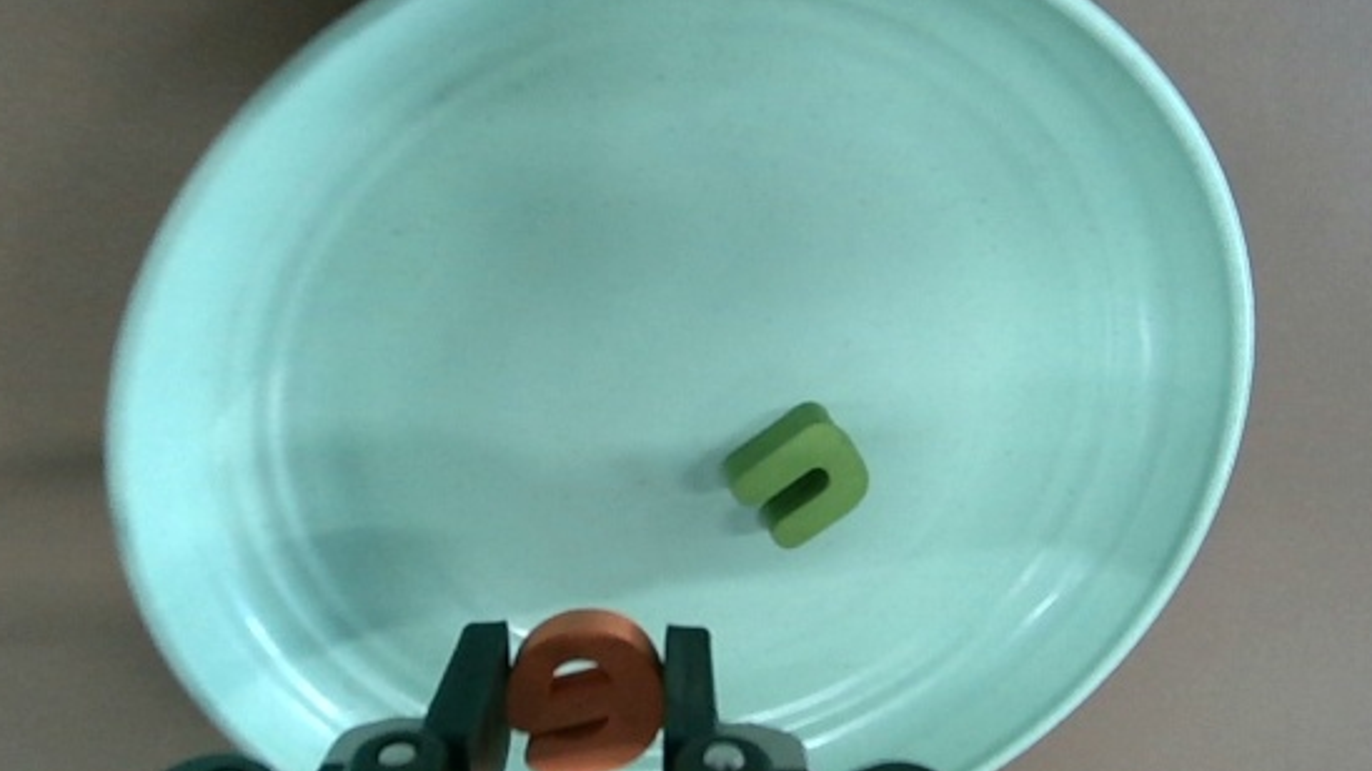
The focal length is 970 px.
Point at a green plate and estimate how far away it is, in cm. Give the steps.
Pixel: (674, 166)
Edge pixels: (125, 329), (1251, 339)
Span in pixels = sqrt((1251 - 125)**2 + (339 - 329)**2) = 1126 px
Actual span ~ 18.5 cm
Distance = focal length * actual span / span in pixels = 970 * 18.5 / 1126 = 15.9 cm
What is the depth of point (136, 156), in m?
0.157
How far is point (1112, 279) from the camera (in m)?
0.180
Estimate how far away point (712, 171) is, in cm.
16.9
